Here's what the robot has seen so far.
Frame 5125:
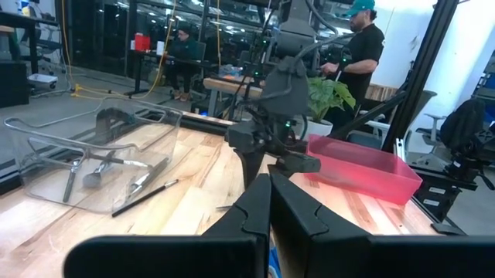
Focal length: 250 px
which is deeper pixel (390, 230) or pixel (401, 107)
pixel (401, 107)
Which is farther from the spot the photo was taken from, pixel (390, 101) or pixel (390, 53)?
pixel (390, 53)
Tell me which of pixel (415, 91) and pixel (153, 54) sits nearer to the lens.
pixel (415, 91)
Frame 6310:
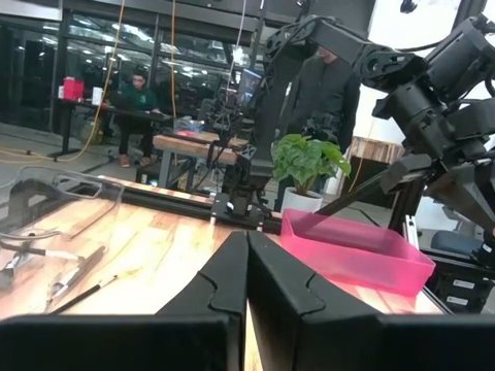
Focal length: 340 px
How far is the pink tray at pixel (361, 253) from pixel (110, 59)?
about 4534mm
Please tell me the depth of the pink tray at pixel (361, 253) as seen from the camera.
about 618mm
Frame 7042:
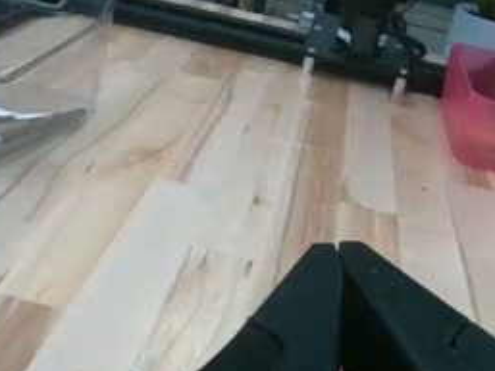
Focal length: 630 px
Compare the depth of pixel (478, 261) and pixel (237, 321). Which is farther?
pixel (478, 261)
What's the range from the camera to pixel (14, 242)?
about 375mm
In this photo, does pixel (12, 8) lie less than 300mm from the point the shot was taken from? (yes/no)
no
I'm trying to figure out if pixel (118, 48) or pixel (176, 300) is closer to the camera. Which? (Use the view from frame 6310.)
pixel (176, 300)
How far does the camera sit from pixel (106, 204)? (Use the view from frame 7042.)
about 428mm
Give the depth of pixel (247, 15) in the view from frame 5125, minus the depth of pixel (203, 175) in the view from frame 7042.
3642mm
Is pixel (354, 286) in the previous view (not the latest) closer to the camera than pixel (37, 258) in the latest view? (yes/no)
no
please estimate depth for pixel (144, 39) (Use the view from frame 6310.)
about 4261mm
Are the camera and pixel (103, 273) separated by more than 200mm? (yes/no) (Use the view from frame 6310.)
yes
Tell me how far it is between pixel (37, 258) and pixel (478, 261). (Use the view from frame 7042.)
about 298mm
